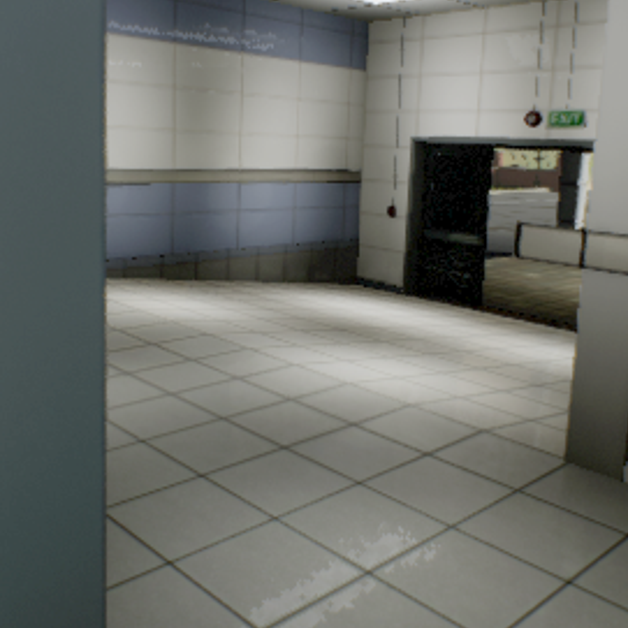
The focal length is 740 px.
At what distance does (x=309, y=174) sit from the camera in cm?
1025

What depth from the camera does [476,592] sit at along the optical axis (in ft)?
8.60

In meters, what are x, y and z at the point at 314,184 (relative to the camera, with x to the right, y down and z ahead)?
(0.00, -1.88, 10.42)

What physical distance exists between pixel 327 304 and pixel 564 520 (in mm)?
5552

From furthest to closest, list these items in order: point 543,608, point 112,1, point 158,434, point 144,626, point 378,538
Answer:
point 112,1 > point 158,434 > point 378,538 > point 543,608 > point 144,626

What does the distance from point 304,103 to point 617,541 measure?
8077 millimetres

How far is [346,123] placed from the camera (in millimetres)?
10641

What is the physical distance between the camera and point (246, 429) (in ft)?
12.9

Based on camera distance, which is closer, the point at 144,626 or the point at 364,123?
the point at 144,626

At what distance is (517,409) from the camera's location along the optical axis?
15.3 feet

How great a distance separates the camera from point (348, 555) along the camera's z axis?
2.81 metres

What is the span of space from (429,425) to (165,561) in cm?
185

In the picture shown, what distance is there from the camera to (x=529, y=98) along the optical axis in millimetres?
8944

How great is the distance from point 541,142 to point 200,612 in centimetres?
778

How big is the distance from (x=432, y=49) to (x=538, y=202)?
2388 cm

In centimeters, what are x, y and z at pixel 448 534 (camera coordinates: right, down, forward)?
(53, 85, 299)

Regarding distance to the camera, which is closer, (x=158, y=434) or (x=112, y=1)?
(x=158, y=434)

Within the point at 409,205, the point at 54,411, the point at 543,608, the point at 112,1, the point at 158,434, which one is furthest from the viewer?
the point at 409,205

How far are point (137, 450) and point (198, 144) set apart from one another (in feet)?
19.7

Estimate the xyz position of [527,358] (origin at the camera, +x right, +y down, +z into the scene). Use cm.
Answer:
(189, 36, 663)

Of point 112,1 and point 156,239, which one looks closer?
point 112,1

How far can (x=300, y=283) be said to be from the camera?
10.4 metres

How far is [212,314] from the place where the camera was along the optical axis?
6808mm
